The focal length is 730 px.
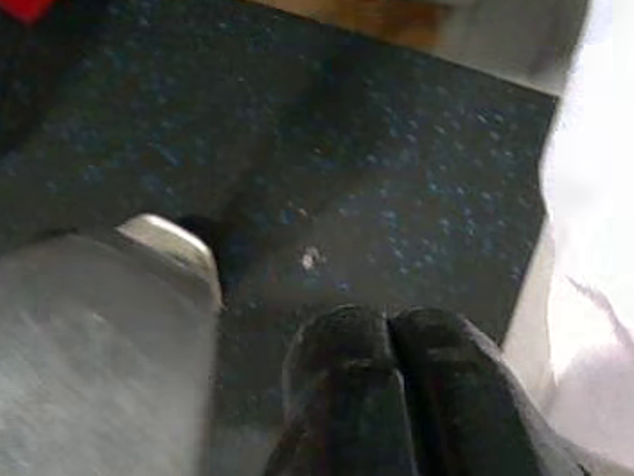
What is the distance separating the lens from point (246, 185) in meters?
0.628

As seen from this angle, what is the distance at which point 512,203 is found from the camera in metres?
0.645

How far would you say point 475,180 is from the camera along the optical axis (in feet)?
2.106

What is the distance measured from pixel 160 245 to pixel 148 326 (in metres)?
0.147

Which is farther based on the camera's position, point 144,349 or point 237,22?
point 237,22

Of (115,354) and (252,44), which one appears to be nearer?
(115,354)

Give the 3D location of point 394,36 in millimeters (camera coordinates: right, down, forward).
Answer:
(71, -186, 696)

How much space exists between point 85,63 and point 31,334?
54.2cm

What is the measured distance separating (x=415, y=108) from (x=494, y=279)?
0.163m

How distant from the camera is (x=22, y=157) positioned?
2.018ft

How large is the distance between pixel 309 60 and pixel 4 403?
0.553m

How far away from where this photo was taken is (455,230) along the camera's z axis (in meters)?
0.641

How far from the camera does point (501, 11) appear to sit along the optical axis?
0.791 m

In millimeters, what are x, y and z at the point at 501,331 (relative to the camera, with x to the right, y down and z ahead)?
(162, 83, 644)

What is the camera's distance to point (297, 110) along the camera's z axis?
2.067 feet

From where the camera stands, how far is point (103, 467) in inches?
4.22

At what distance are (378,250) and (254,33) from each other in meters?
0.214

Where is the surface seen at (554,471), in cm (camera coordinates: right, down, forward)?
(2.1, 2.0, 6.3)

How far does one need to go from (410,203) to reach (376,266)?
62 mm

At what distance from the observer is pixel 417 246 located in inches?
25.14
